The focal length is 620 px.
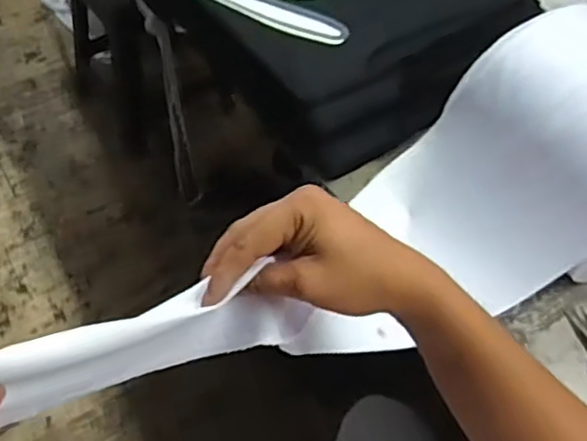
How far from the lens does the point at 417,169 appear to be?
0.620 metres

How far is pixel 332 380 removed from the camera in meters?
1.361

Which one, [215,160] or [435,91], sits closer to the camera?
[435,91]

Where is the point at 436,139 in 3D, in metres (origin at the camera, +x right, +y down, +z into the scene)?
(0.131, -0.078, 0.607)

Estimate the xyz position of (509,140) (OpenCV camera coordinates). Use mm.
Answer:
(180, -71, 563)

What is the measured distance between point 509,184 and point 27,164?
54.49 inches

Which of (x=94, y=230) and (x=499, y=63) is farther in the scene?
(x=94, y=230)

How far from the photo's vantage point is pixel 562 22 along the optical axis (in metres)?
0.568

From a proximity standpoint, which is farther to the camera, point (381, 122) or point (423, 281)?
point (381, 122)

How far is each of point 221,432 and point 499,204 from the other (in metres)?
0.866

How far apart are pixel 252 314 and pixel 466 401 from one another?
13.6 centimetres

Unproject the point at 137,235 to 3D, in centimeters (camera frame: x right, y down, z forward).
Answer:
(-38.4, 3.6, 149.1)

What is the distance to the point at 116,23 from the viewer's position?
4.613ft

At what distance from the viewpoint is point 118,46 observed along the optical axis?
144.7 centimetres

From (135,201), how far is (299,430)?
65.7 cm

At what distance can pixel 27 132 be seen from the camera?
5.474 feet

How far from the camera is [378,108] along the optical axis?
667 mm

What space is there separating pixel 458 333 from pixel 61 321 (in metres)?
1.172

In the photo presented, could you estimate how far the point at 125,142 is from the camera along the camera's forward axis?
157.6 centimetres

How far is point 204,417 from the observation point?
127.4cm

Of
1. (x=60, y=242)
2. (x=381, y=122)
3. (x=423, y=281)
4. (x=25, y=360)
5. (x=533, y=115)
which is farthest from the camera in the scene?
(x=60, y=242)

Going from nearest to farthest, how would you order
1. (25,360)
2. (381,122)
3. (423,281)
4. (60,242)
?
1. (25,360)
2. (423,281)
3. (381,122)
4. (60,242)

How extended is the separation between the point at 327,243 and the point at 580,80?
0.305 metres
